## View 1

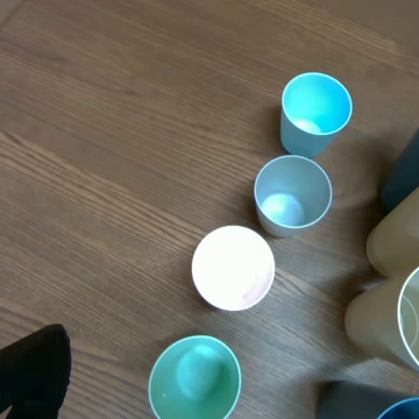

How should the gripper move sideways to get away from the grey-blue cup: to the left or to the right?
Left.
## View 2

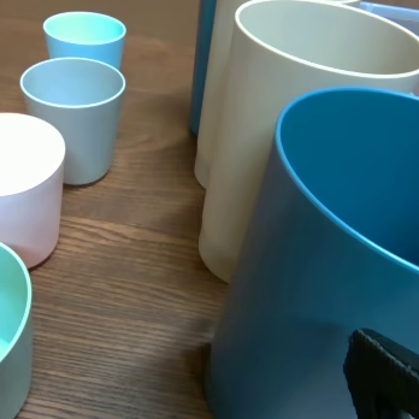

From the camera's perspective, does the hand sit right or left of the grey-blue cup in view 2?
Right.
